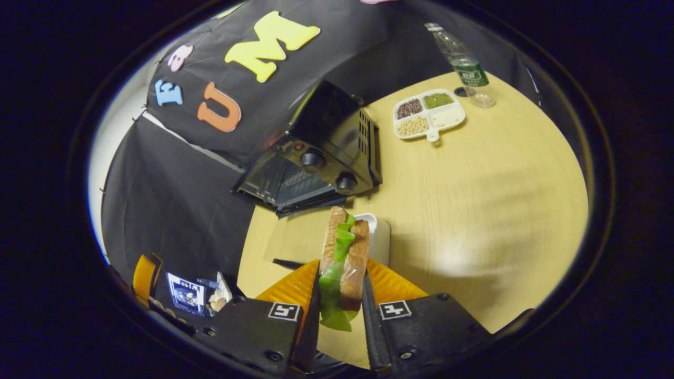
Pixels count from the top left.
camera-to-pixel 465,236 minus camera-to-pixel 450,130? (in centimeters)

around -8.1 centimeters

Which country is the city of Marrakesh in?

Marrakesh is in Morocco.

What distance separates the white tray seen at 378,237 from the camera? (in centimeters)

around 22.0 centimeters

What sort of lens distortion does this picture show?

Strong fisheye curving

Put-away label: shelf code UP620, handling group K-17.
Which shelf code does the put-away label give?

The shelf code on the label is UP620.

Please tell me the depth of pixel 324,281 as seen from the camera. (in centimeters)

around 10.1 centimeters

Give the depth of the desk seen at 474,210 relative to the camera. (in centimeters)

around 17.3 centimeters

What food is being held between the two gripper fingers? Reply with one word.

Sandwich

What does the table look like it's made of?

It looks like it's made of light-coloured wood.

